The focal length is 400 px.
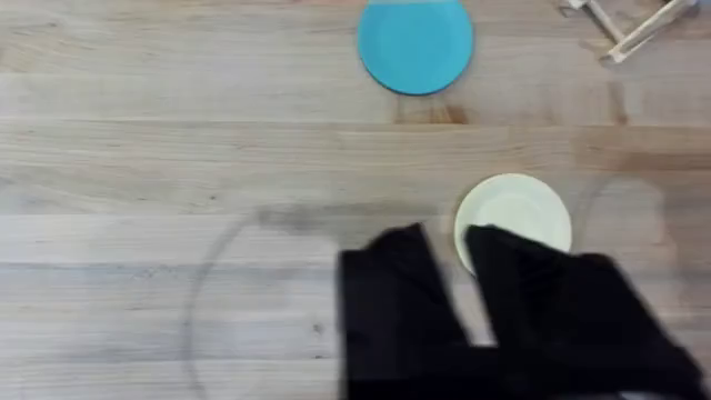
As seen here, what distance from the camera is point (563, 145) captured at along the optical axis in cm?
40.7

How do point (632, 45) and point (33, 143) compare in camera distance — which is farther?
point (632, 45)

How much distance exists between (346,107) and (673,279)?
369 millimetres

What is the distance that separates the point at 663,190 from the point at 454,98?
231mm

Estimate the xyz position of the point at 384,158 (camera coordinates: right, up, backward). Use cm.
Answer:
(3.2, 4.5, -40.0)

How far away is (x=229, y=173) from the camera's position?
0.394 meters

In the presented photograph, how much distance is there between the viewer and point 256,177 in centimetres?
39.4

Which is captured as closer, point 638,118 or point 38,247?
point 38,247

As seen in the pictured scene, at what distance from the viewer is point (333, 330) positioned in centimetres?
38.8

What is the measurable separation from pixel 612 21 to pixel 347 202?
33.1 cm

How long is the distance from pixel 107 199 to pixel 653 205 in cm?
53.9

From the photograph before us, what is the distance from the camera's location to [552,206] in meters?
0.402

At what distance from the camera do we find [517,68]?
410 mm

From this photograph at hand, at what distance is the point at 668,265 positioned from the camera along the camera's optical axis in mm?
404

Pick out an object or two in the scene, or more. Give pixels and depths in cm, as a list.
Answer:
- cream plate (513, 211): 40.1 cm

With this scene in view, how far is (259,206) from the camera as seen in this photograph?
1.289 feet

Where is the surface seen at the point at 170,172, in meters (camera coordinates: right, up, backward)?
(-0.176, 0.030, -0.392)
